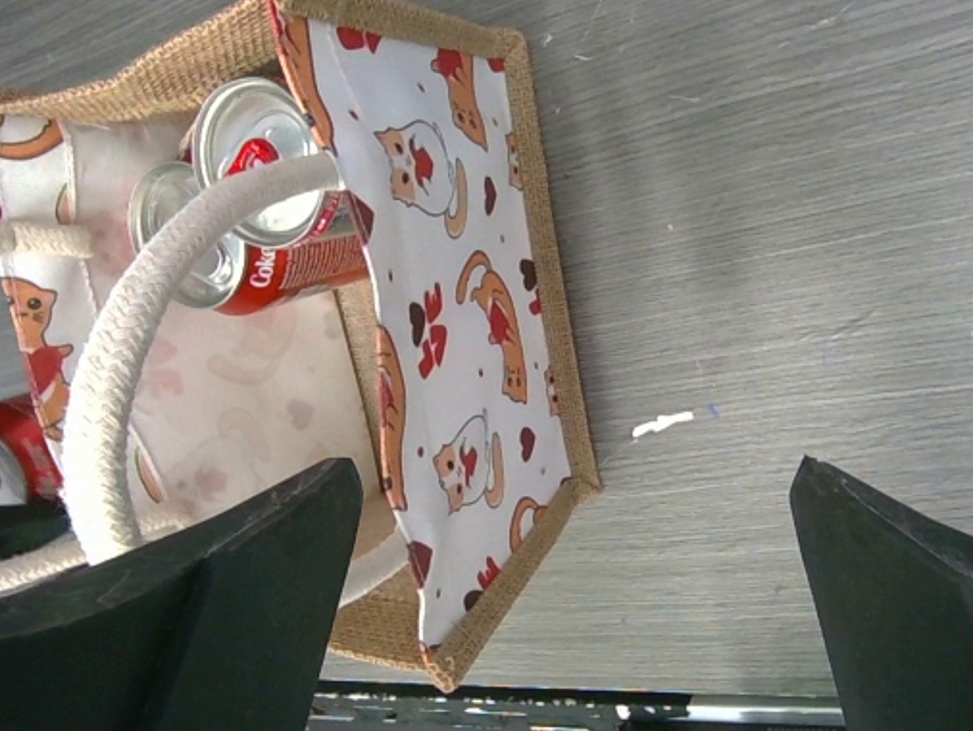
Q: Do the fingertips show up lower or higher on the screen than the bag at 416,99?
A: Lower.
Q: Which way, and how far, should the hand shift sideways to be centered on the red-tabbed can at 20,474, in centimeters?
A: 25.7 centimeters left.
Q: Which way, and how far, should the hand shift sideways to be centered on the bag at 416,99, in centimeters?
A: 5.4 centimeters left.
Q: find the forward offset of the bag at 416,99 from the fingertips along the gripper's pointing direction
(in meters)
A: 0.151 meters.
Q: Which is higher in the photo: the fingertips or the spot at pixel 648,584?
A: The fingertips.
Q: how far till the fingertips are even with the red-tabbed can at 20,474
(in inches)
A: 4.2 inches.
